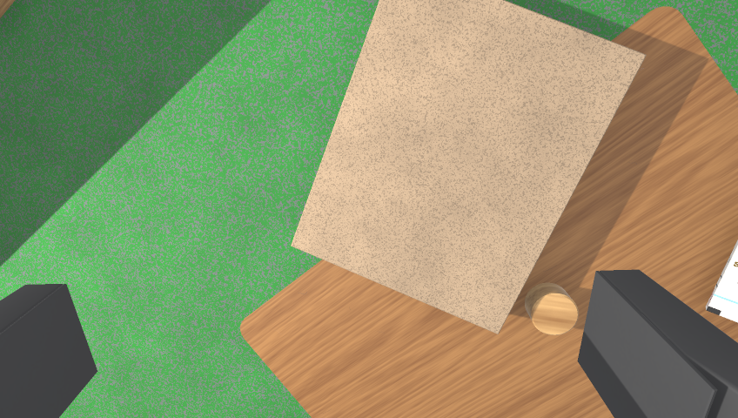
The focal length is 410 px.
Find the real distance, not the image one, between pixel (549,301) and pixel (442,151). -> 0.164 metres
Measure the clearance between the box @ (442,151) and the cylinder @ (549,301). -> 0.023 metres
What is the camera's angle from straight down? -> 14 deg
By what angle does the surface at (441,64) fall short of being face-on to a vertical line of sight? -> 0 deg
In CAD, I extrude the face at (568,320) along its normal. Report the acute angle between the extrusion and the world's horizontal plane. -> 90 deg
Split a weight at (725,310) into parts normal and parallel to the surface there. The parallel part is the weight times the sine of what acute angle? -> 31 deg
